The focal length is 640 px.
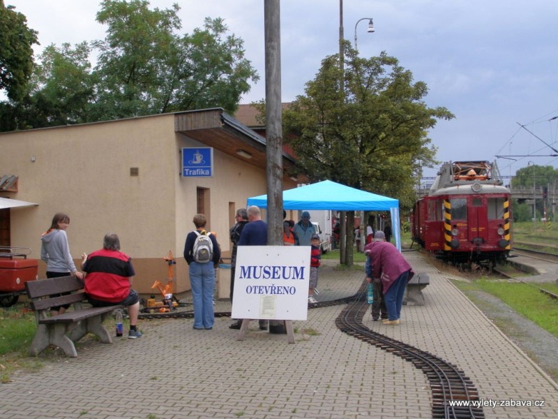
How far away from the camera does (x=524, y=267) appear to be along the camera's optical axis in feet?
78.0

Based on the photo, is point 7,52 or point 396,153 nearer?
point 7,52

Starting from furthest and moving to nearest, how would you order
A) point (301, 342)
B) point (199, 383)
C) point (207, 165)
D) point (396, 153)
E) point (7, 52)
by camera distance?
1. point (396, 153)
2. point (7, 52)
3. point (207, 165)
4. point (301, 342)
5. point (199, 383)

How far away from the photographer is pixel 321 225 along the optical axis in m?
35.6

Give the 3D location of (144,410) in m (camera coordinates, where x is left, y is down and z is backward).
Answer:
(1.15, 1.72, -5.49)

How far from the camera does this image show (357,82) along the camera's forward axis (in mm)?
21000

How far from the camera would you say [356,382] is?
21.2 ft

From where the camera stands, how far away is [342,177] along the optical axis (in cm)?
2031

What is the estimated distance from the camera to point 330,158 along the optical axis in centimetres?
2041

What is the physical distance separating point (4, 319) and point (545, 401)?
8511 millimetres

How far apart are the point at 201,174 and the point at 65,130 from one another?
3.34 meters

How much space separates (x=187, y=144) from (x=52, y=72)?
66.0 ft

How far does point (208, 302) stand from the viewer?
9.46m

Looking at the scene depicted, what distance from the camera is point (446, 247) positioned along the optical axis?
866 inches

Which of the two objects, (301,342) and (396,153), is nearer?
(301,342)

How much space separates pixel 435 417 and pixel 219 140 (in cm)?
1078

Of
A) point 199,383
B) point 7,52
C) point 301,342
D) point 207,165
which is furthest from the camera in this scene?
point 7,52

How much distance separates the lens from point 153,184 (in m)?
13.6

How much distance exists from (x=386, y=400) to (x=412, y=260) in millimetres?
23064

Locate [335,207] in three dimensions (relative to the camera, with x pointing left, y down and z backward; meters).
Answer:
(-1.23, -0.04, -13.87)

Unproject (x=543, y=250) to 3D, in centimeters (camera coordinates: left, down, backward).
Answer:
(-1464, 226, -3550)

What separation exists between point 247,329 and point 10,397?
4.05 m
